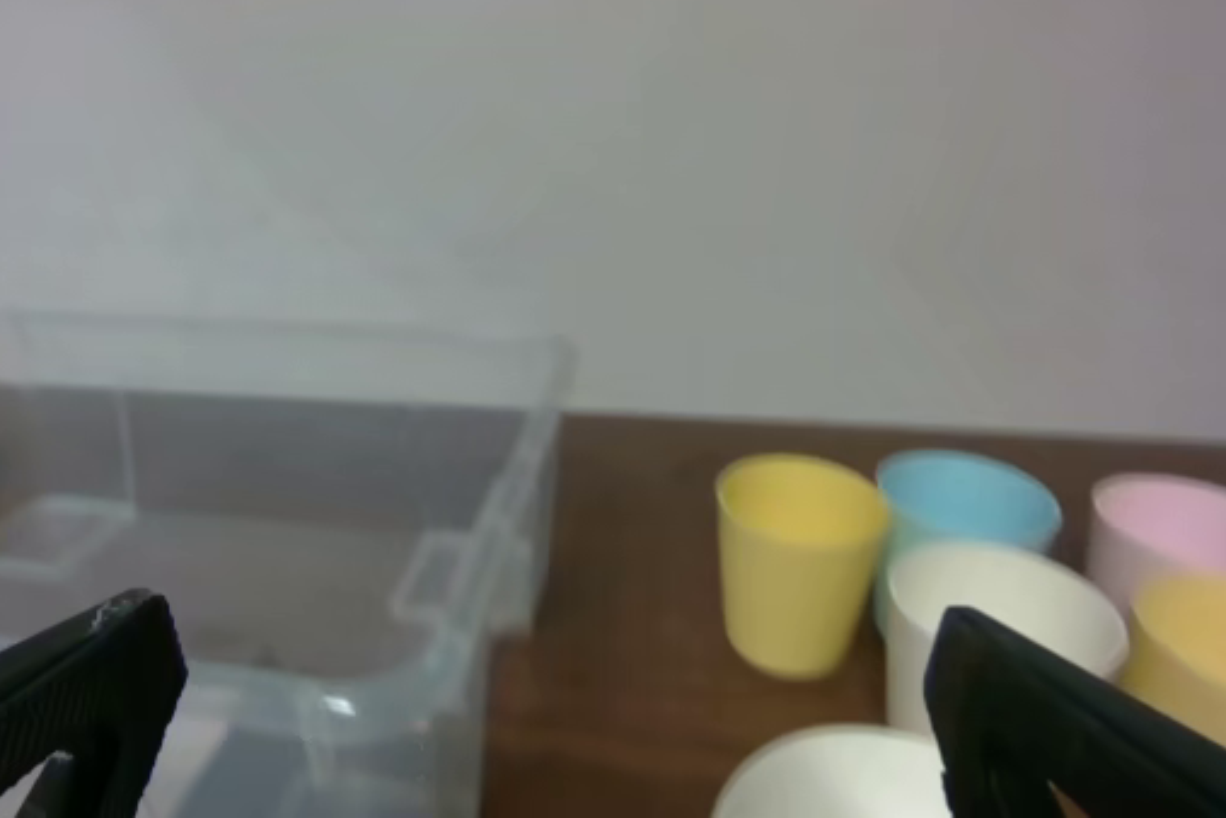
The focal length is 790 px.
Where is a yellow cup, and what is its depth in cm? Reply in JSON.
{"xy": [804, 511], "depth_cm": 37.9}
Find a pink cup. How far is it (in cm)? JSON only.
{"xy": [1174, 526], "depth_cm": 34.3}
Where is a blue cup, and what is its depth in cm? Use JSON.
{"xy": [961, 494], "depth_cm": 38.0}
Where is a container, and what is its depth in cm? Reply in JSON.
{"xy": [284, 470], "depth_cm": 45.6}
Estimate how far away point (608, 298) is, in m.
0.58
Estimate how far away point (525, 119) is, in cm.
54.1
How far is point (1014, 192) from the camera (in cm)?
51.6
